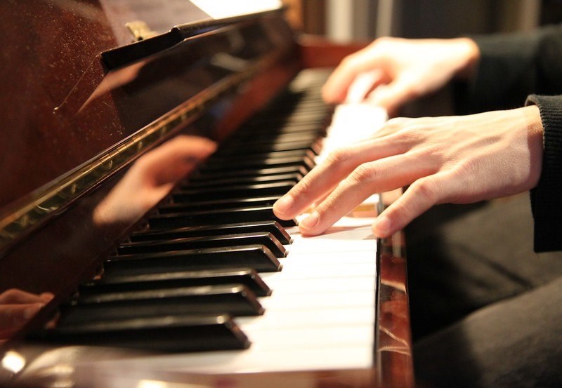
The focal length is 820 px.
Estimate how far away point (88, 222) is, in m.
0.457
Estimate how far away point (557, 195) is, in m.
0.524
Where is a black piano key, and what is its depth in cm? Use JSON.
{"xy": [155, 334], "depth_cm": 38.8}
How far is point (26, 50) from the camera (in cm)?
45.0
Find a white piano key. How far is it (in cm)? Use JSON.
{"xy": [254, 360], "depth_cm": 37.5}
